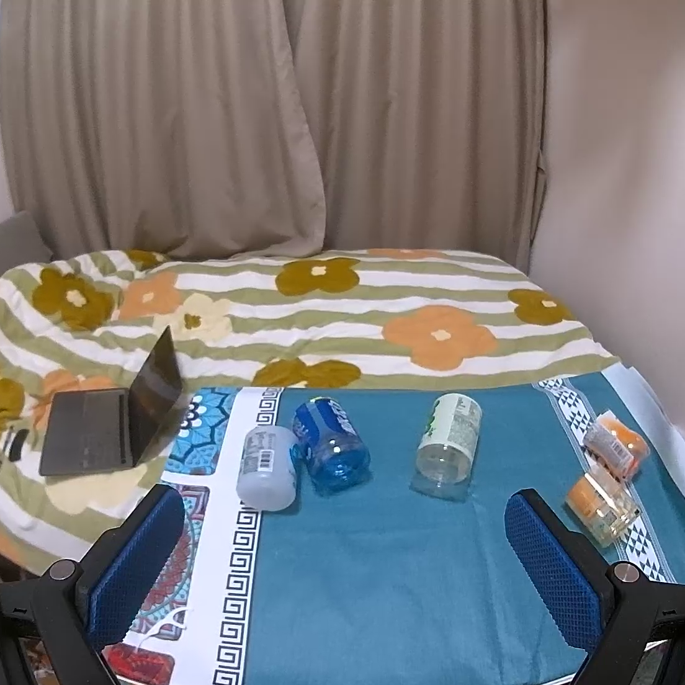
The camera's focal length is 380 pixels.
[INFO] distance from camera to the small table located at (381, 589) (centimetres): 32.0
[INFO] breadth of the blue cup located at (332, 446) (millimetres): 62
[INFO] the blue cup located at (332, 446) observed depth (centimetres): 38.4
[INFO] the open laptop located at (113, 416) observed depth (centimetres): 76.3
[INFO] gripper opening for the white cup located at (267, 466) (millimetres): 57
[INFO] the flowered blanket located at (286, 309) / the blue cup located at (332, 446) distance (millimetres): 751
